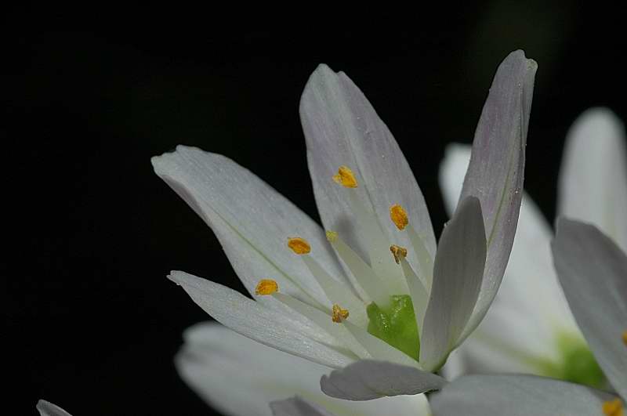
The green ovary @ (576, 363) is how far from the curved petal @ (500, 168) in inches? 0.8 inches
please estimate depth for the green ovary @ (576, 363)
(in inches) 3.1 inches
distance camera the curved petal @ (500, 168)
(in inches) 2.5 inches
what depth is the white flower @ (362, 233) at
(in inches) 2.7 inches
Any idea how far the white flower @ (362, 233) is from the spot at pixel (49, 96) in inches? 1.4 inches
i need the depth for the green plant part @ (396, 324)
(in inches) 2.6 inches
